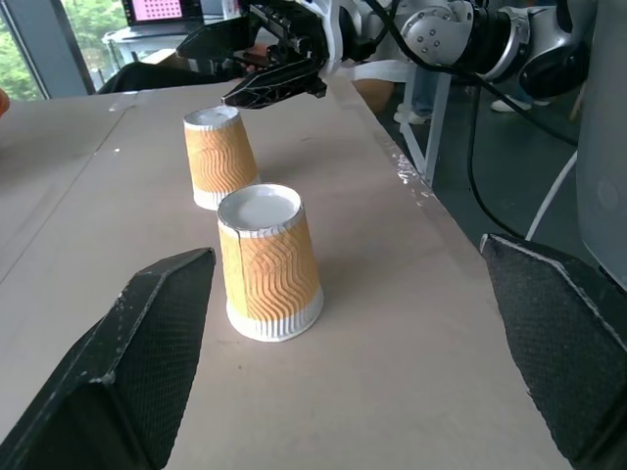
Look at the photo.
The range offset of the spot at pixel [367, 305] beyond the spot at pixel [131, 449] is twenty-one centimetres.
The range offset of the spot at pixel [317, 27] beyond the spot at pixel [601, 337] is twenty-five centimetres.
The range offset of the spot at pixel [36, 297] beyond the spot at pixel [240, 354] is five centimetres.
